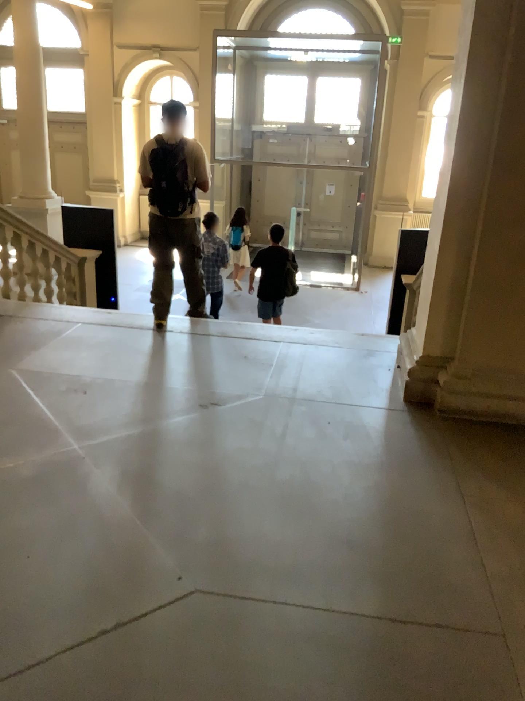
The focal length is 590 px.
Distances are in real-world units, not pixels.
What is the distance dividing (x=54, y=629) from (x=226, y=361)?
239 cm

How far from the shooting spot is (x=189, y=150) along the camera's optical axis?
14.6ft

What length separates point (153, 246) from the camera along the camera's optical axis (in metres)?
4.74

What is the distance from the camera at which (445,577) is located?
2.13m

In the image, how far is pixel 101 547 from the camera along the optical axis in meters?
2.19

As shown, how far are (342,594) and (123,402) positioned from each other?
1.78 metres

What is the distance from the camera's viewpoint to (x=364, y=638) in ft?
6.09

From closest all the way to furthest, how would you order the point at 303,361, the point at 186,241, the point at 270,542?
the point at 270,542 < the point at 303,361 < the point at 186,241

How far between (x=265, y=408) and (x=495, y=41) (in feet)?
7.36

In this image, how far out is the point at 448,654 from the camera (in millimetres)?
1812

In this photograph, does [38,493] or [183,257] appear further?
[183,257]

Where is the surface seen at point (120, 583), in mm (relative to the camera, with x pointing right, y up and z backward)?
(-486, -826, -2025)

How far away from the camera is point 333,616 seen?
194 cm

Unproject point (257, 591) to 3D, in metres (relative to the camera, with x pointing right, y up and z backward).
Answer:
(-0.02, -0.86, -2.03)

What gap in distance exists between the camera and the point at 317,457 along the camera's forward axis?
2.90m

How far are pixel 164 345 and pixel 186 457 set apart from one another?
1.58 m

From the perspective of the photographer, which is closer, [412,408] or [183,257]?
[412,408]

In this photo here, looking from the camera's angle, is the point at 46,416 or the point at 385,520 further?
the point at 46,416

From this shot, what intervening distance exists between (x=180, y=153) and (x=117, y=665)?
3620mm

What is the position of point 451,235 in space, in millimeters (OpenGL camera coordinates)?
(1057, 597, -3279)

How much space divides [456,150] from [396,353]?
5.05ft

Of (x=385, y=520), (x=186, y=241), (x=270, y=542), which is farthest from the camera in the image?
(x=186, y=241)

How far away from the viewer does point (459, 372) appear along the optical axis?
342 centimetres
